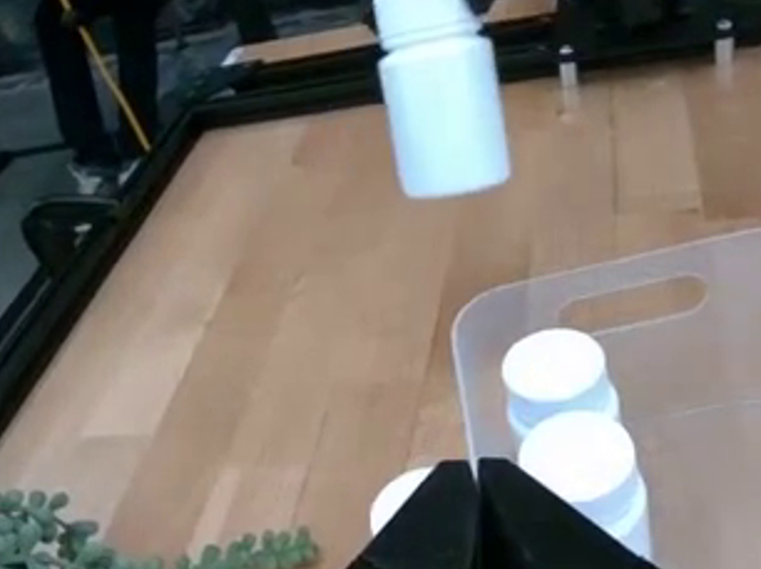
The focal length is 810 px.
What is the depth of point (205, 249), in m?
0.54
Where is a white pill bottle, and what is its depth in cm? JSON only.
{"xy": [436, 65], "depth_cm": 27.5}
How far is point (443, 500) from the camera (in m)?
0.09
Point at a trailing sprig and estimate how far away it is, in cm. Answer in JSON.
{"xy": [6, 537], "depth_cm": 29.9}
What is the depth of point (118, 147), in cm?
233.3
